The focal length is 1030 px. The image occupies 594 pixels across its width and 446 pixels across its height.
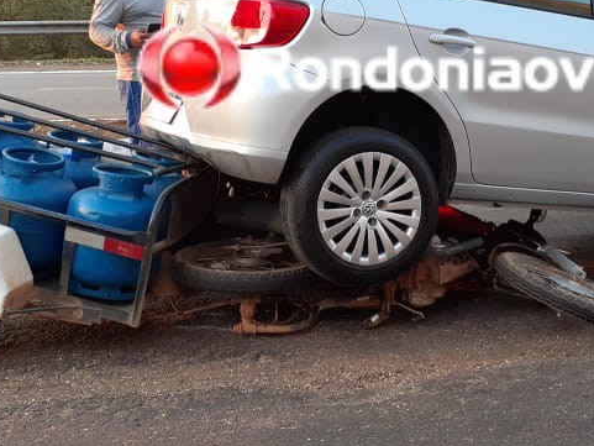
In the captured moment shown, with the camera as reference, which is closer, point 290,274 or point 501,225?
point 290,274

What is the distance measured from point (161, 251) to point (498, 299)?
5.54 ft

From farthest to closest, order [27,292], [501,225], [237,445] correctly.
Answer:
[501,225], [27,292], [237,445]

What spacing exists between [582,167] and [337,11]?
1404mm

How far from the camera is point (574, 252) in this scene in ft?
19.5

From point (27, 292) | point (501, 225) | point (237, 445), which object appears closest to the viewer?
point (237, 445)

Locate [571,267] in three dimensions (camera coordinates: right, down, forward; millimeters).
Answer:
(1284, 209, 4772)

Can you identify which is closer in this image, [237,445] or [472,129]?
[237,445]

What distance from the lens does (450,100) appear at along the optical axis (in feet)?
14.4

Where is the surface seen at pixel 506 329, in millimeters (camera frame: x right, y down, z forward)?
(933, 472, 4551)

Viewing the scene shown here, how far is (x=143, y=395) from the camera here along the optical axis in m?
3.92

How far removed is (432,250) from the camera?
179 inches

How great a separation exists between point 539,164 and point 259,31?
1.43 m

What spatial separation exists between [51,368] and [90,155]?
994 mm

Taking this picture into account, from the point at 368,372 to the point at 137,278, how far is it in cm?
99

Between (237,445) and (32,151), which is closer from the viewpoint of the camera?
(237,445)

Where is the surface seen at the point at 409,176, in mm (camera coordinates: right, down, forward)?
(467, -195, 4268)

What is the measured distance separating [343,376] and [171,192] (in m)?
1.01

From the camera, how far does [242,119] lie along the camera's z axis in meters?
4.14

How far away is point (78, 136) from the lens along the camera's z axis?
492cm

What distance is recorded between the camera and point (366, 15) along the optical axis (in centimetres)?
421

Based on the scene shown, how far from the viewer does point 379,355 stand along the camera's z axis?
4.28 meters

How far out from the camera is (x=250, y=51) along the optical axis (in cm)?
413
